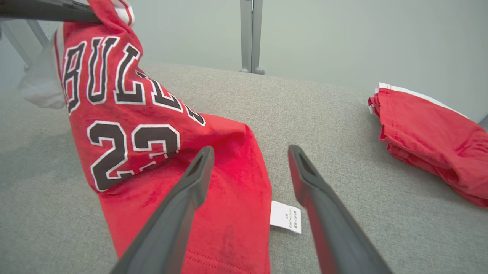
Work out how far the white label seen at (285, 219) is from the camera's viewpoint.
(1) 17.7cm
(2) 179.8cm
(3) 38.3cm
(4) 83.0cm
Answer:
1
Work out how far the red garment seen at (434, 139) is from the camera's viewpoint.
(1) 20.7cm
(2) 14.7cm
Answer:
1
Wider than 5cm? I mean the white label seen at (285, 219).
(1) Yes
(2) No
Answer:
2
